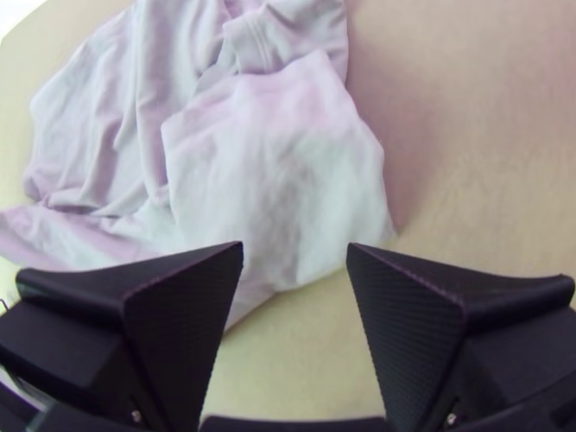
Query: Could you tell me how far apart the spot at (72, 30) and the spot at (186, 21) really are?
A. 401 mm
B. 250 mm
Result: B
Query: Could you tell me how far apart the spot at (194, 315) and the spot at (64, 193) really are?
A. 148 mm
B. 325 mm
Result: B
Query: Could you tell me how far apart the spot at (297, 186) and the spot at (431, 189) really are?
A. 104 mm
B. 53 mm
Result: A
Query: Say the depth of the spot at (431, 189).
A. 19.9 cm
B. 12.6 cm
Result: A
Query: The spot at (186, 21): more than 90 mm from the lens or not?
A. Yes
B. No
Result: A
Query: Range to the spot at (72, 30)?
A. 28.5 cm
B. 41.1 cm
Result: A
